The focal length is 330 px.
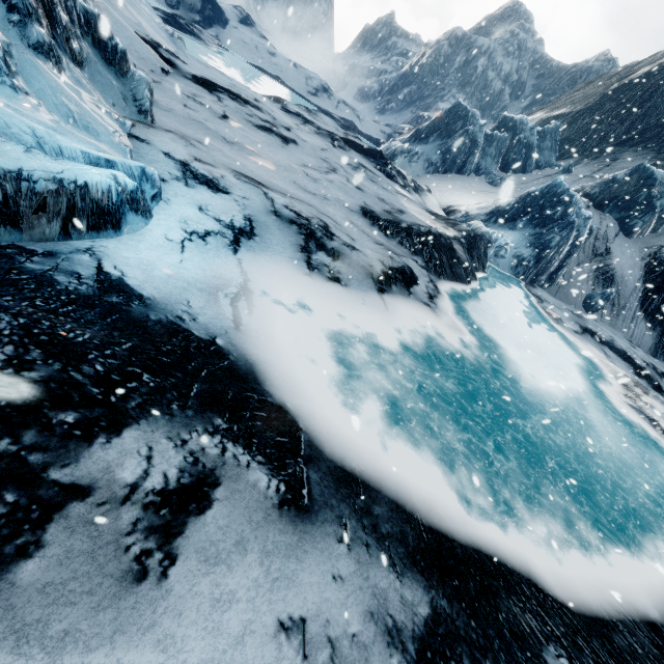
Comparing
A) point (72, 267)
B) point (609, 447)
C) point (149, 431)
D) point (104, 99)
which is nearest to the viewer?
point (149, 431)

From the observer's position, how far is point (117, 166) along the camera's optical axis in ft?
17.2

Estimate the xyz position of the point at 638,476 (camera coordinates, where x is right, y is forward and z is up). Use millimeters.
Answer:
(7957, 8617, -3757)

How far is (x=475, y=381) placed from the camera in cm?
786

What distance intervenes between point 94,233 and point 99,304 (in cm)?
165

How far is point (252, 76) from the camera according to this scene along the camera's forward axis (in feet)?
106

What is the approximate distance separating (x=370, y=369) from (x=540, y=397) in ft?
20.1

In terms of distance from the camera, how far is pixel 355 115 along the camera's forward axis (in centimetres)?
4912

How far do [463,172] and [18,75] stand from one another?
109ft

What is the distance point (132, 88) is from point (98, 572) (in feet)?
32.1

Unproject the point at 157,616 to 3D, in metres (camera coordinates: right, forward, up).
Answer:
(-1.04, 1.97, -1.69)

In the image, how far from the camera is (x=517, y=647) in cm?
295

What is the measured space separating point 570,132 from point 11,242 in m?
49.3

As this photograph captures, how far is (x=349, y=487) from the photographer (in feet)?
11.8

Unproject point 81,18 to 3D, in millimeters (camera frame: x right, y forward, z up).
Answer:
(-5186, 6871, 6495)

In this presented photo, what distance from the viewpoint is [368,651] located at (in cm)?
241

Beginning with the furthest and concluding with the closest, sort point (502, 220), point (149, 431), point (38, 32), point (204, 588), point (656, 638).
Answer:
point (502, 220) > point (38, 32) > point (656, 638) > point (149, 431) > point (204, 588)

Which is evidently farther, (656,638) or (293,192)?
(293,192)

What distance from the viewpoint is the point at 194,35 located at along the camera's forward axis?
2903cm

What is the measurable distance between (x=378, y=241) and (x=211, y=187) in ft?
18.9

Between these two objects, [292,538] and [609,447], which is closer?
[292,538]

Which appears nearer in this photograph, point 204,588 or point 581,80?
point 204,588

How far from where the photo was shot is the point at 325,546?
2846 millimetres
